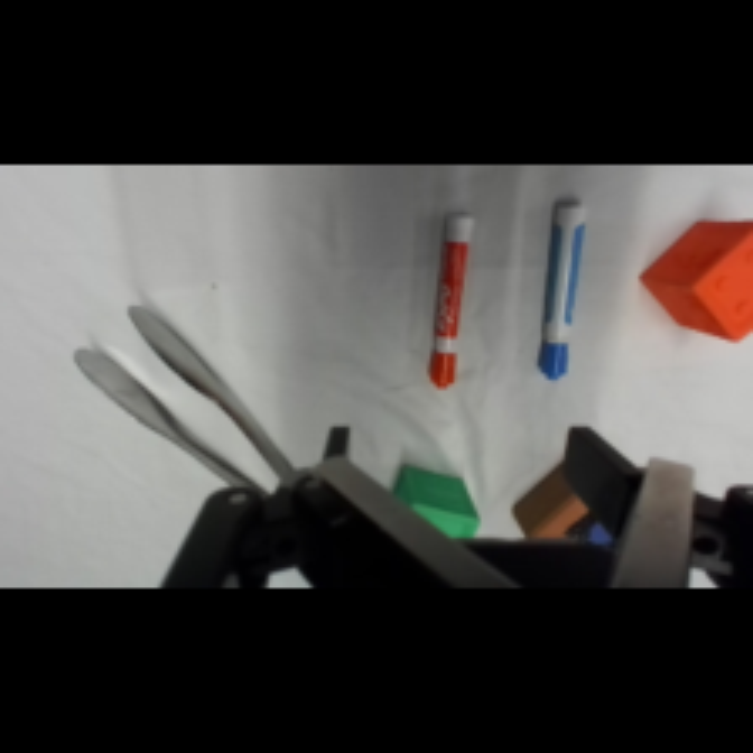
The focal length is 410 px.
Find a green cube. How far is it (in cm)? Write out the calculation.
Pixel: (438, 499)
Endpoints: (400, 467), (477, 526)
Apparent size = √((477 − 400)² + (526 − 467)²) = 97 px
Physical size ≈ 7.7 cm
Distance from the camera = focal length × physical size / apparent size = 410 × 7.7 / 97 = 32.5 cm
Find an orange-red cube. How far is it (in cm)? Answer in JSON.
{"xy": [707, 280], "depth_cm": 25.8}
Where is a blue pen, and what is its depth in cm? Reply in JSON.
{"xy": [559, 290], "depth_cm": 29.0}
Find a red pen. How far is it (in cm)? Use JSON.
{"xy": [448, 300], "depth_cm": 28.8}
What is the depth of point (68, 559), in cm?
36.5
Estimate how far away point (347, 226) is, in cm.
28.3
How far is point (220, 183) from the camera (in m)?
0.27
